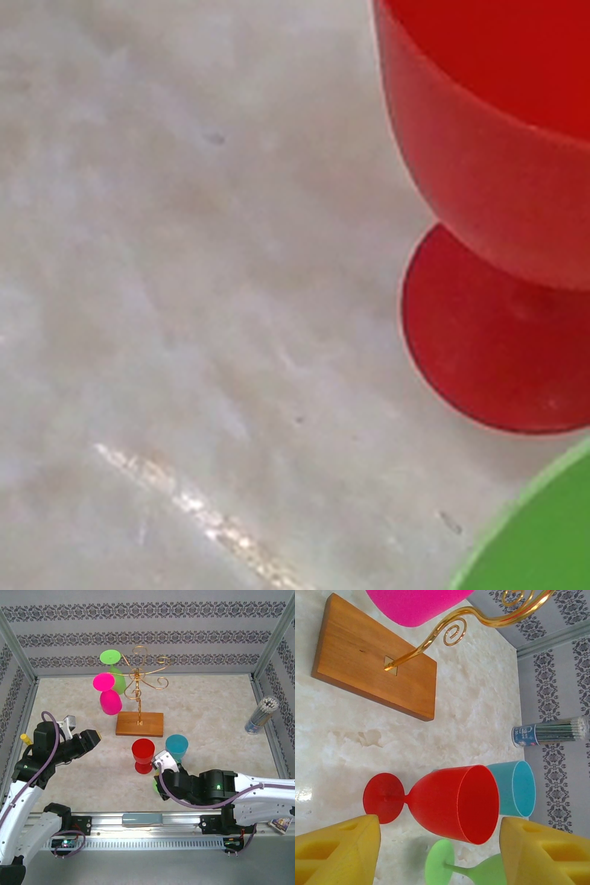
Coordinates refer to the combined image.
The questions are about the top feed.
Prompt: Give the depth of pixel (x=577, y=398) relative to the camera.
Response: 31.2 centimetres

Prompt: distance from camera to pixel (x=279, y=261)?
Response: 33.8 centimetres

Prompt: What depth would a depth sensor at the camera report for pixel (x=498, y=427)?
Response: 31.2 centimetres

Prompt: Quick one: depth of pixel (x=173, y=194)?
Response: 35.0 centimetres

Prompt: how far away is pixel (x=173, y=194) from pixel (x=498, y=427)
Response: 11.9 centimetres

